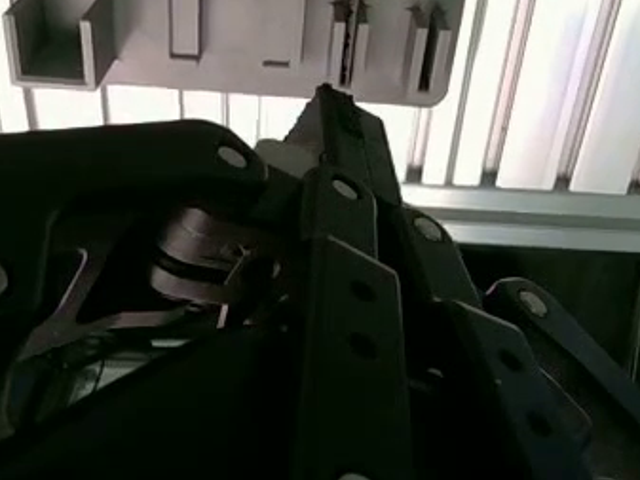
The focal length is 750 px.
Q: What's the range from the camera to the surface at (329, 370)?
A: 3.2 inches
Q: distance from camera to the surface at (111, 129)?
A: 4.1 inches
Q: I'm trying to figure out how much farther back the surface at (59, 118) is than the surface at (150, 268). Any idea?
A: 10.6 inches
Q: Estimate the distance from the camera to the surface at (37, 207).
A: 3.4 inches
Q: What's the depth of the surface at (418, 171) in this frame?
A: 15.8 inches
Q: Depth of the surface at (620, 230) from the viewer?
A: 16.6 inches
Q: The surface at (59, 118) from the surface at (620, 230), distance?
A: 12.1 inches
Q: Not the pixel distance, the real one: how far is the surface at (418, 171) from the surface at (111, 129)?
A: 12.2 inches
